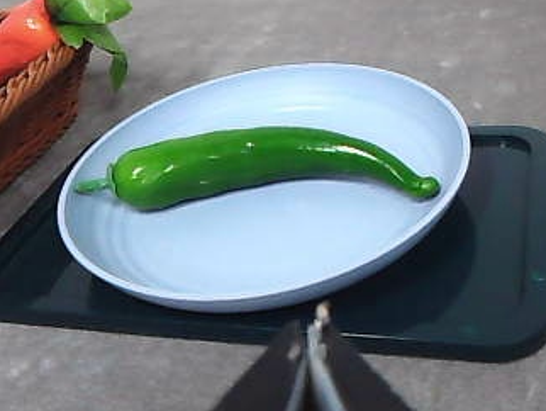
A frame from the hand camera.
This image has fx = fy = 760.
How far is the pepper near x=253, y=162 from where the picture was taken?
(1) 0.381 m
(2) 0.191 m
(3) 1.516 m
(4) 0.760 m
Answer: (1)
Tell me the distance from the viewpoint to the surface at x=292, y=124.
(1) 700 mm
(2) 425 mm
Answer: (2)
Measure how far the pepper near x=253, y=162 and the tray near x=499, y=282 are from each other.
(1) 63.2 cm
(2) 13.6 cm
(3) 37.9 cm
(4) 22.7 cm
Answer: (2)
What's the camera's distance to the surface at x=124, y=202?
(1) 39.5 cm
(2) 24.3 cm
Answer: (1)
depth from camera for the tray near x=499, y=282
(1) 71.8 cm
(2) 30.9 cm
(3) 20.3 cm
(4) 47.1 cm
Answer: (2)
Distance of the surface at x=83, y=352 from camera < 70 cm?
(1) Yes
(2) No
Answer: (1)
